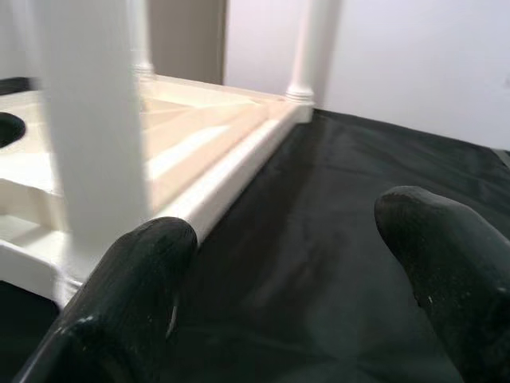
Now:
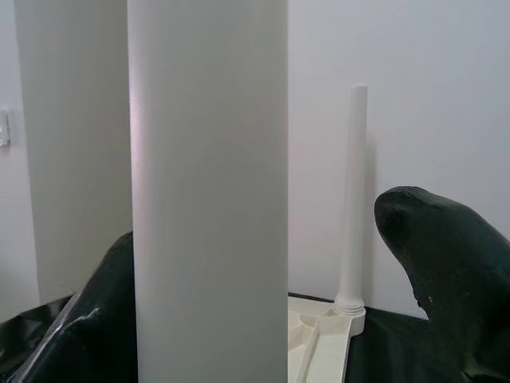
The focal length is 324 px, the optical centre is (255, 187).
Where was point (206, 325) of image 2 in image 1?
out of view
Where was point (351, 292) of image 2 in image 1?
[301, 79]
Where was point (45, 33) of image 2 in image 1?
out of view
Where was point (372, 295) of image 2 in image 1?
[324, 101]
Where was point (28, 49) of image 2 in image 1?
out of view
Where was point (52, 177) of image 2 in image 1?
out of view
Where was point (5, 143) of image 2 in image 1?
out of view
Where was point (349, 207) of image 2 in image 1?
out of view
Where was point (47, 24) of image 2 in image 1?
out of view
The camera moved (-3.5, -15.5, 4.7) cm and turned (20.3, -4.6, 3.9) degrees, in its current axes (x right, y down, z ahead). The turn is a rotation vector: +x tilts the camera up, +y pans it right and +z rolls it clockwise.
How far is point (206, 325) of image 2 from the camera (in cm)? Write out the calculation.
Match in image 1: out of view, so can't triangulate
Estimated depth ≈ 6.2 cm
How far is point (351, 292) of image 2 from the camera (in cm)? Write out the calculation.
Match in image 1: (301, 79)
Lens distortion: small
Corrected for the turn = (301, 79) rotated by (-20.3, 4.6, -3.9) degrees = (322, 193)
Parallax in y = 193 - 292 = -99 px
Pixels from centre = 193 - 187 = 6 px
Depth = (focal length × move down - pixels from centre × move ahead) / parallax = (324 × (-15.5) - 6 × 4.7) / (-99) = (-5022 - 28.2) / (-99) = -5050.2 / (-99) = 51.0 cm
